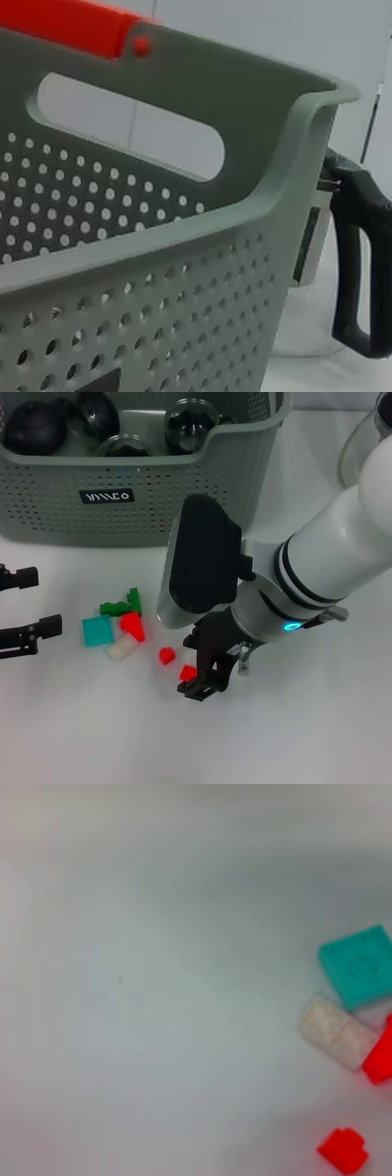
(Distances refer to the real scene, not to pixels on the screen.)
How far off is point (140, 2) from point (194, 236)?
0.408 meters

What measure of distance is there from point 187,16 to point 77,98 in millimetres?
116

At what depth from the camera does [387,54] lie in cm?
101.3

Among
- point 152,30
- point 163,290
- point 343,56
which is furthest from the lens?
point 343,56

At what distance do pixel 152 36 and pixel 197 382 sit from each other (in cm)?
18.2

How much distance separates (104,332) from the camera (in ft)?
0.966

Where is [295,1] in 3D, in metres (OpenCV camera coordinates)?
(0.082, -0.162, 0.841)

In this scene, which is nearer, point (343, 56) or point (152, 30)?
point (152, 30)

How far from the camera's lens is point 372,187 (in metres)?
0.588

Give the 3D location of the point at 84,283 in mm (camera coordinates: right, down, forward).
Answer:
(-29, 23, 274)

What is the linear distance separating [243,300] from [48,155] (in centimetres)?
17.3

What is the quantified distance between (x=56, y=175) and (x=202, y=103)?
90 mm

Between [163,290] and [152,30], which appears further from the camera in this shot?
[152,30]

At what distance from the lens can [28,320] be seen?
0.866 feet

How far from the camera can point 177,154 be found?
765mm

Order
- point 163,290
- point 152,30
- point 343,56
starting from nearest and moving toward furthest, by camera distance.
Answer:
point 163,290 < point 152,30 < point 343,56

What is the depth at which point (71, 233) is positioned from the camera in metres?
0.503

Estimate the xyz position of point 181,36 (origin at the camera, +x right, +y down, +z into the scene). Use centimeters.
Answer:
(-0.7, -7.2, 46.4)

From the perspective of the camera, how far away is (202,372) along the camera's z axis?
358 mm

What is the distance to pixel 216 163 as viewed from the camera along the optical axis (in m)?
0.815

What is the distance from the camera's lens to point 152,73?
1.553 feet

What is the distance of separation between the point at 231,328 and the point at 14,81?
201mm

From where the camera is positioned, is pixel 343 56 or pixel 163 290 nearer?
pixel 163 290
